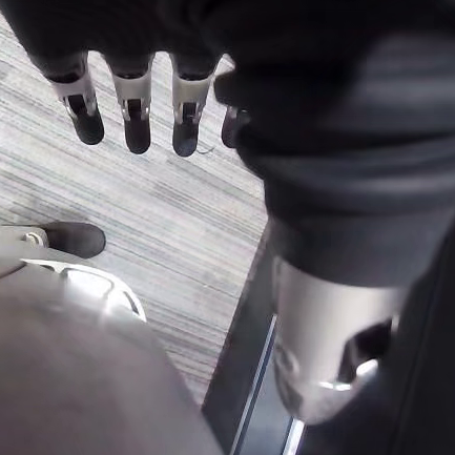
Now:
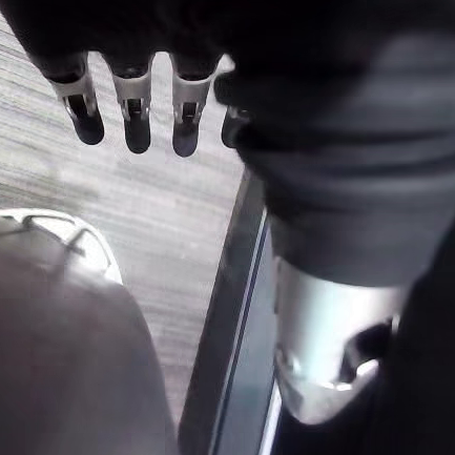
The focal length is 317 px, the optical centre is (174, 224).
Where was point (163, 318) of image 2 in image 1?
[178, 347]
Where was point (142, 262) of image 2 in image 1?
[165, 285]
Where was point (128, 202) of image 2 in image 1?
[159, 224]
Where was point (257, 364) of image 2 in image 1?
[275, 407]
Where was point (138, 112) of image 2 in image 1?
on the gripper
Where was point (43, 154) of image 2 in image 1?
[86, 169]
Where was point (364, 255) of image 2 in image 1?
on the gripper
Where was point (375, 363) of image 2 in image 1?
on the gripper
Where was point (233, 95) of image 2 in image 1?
on the gripper
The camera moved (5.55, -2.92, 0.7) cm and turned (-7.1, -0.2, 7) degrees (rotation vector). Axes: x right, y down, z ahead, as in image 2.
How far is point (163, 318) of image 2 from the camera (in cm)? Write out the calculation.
Match in image 1: (178, 347)
Lens distortion: small
Without the rotation = (178, 347) rotated by (7.1, 0.2, -7) degrees = (191, 302)
Disparity in x = 191 - 163 = 28 px
Pixels from centre = 191 - 174 = 17 px
Depth = (focal length × move right - pixels from centre × move ahead) / disparity = (317 × 5.55 - 17 × 0.7) / 28 = (1759.35 - 11.9) / 28 = 1747.45 / 28 = 62.4 cm
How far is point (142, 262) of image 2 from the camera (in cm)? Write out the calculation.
Match in image 1: (165, 285)
Lens distortion: small
Without the rotation = (165, 285) rotated by (7.1, 0.2, -7) degrees = (171, 246)
Disparity in x = 171 - 142 = 29 px
Pixels from centre = 171 - 174 = -3 px
Depth = (focal length × move right - pixels from centre × move ahead) / disparity = (317 × 5.55 - (-3) × 0.7) / 29 = (1759.35 - (-2.1)) / 29 = 1761.45 / 29 = 60.7 cm
